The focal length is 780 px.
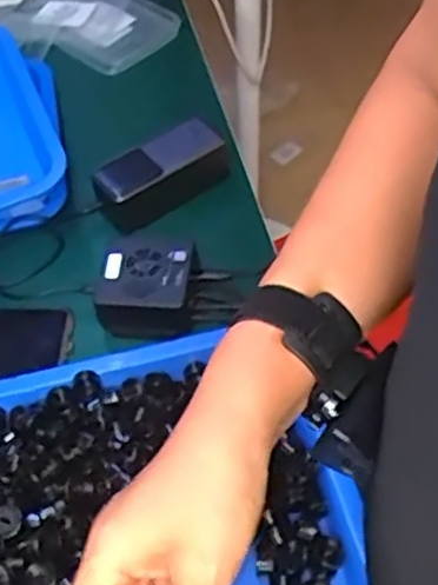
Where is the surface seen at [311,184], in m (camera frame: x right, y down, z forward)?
(0.216, -0.254, 1.834)

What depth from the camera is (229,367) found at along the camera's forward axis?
1.218 ft

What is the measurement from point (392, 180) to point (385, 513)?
154 mm

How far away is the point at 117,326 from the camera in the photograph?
2.165 feet

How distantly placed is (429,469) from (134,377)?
0.340m

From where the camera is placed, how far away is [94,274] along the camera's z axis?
71.0 centimetres

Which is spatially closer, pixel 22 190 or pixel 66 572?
pixel 66 572

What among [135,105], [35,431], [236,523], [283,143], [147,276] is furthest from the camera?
[283,143]

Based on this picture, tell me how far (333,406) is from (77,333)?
1.078 ft

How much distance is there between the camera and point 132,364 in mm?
617

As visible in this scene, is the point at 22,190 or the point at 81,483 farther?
the point at 22,190

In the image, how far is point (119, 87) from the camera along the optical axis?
86.8cm

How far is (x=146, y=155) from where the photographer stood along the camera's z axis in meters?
0.732

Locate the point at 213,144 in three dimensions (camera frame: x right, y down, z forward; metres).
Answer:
(-0.005, -0.141, 0.738)

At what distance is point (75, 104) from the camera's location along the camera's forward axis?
0.839m

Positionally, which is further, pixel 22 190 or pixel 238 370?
pixel 22 190

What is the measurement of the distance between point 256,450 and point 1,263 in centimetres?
42.9

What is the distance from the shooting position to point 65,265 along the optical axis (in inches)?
28.53

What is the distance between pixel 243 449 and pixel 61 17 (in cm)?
71.5

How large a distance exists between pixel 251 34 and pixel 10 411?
722 mm

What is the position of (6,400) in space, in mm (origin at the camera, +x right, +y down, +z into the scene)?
(-165, 84, 610)

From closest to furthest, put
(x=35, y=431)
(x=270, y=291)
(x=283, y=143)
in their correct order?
1. (x=270, y=291)
2. (x=35, y=431)
3. (x=283, y=143)

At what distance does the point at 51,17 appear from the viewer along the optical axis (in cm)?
91.6
